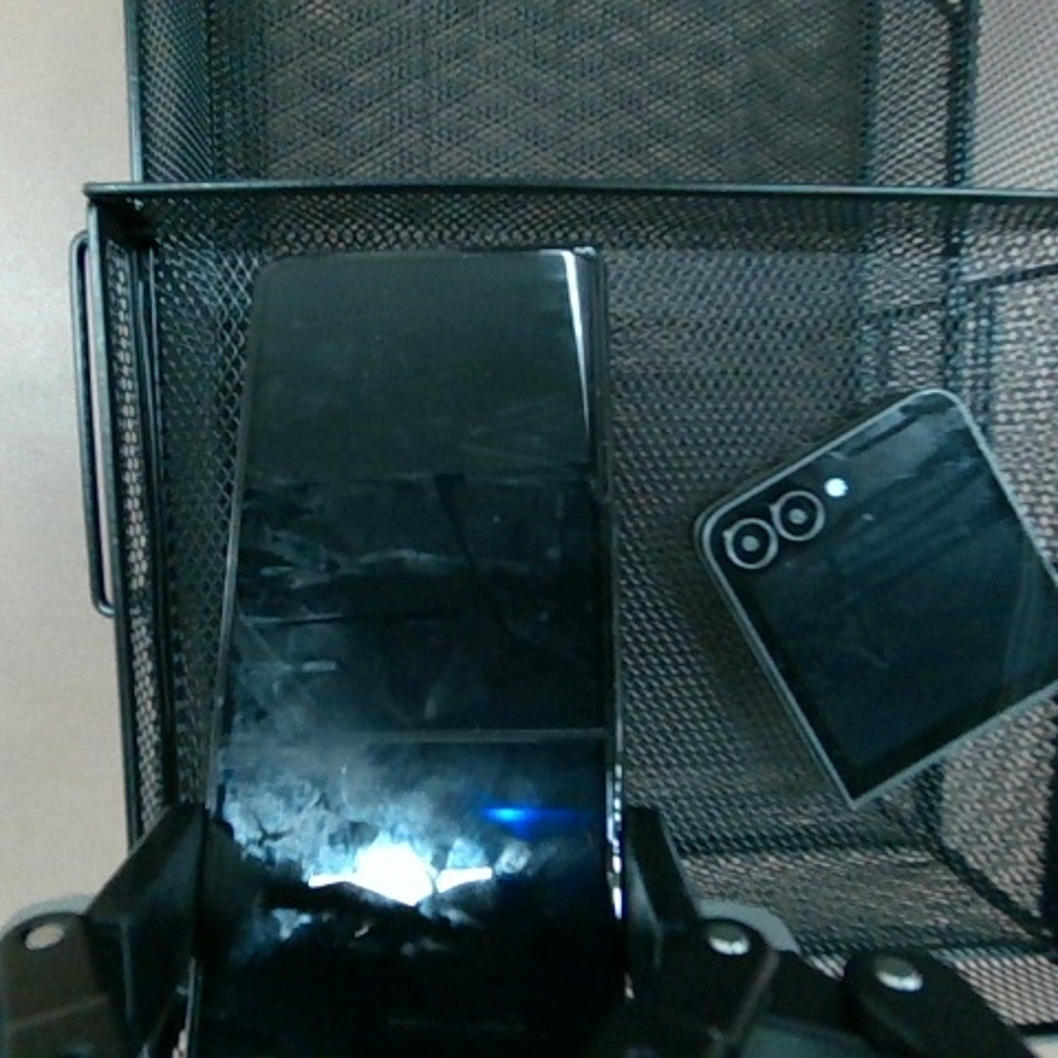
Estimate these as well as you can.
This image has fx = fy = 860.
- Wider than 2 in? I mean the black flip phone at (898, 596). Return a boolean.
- True
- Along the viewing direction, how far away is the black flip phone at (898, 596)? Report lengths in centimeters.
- Around 21 cm.
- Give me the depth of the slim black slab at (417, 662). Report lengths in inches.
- It's 6 in away.
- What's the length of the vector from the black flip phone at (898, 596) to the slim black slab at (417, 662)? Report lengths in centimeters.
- 13 cm or so.
